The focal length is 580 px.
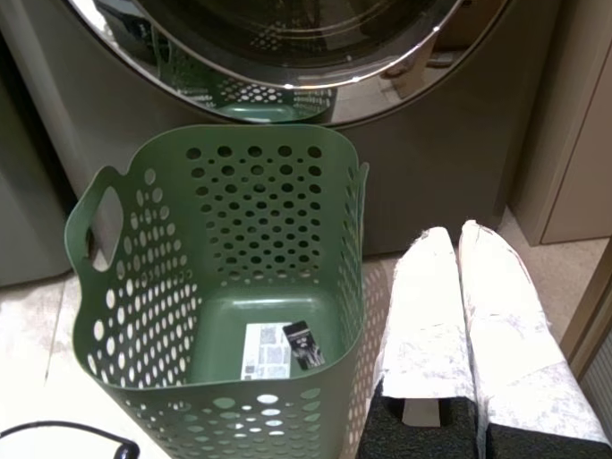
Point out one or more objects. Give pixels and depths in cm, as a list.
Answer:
- basket (218, 302): 94.3 cm
- paper label (267, 351): 88.7 cm

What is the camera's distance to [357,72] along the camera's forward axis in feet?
2.416

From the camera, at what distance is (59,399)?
85.9 cm

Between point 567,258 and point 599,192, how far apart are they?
135 mm

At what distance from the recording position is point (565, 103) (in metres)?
0.821

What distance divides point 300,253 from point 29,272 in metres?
0.420

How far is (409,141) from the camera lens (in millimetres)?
832

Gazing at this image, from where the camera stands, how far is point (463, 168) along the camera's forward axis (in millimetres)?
890

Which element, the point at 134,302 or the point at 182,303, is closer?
the point at 134,302

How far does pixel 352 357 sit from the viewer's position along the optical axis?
1.824ft

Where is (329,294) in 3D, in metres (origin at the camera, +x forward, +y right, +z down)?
(0.924, 0.040, 0.104)

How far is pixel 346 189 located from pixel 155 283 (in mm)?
272

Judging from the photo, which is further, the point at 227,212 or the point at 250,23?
the point at 227,212

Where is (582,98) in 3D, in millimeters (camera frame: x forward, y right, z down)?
(787, 396, -190)

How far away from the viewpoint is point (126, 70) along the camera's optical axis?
0.731 metres

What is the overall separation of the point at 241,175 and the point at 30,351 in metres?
0.416

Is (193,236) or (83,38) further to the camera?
(193,236)

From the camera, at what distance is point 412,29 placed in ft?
2.344
